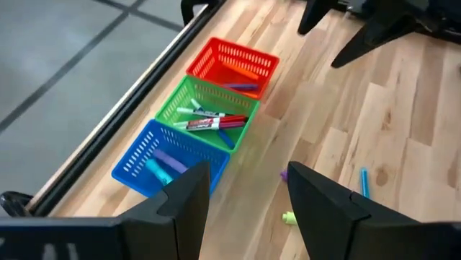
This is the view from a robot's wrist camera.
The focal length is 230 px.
**In terms of horizontal position, does the gripper sit left of the teal marker near (x=163, y=177)?
[A] Yes [B] No**
[B] No

**hey, in this photo is the teal marker near (x=163, y=177) on the left or right side of the orange marker near (x=247, y=73)?
[A] left [B] right**
[A] left

**where is the blue basket near (x=159, y=136) relative to the light-blue marker near (x=364, y=172) in camera left/right, up/down, forward/back terms?
[A] right 35.9 centimetres, then up 6.2 centimetres, then forward 2.1 centimetres [B] left 35.9 centimetres, then up 6.2 centimetres, then forward 2.1 centimetres [C] right 35.9 centimetres, then down 6.2 centimetres, then forward 2.1 centimetres [D] left 35.9 centimetres, then down 6.2 centimetres, then forward 2.1 centimetres**
[B] left 35.9 centimetres, then up 6.2 centimetres, then forward 2.1 centimetres

**If the goal is to close the gap to the teal marker near (x=163, y=177), should the gripper travel up or down in the image?
[A] up [B] down**
[B] down

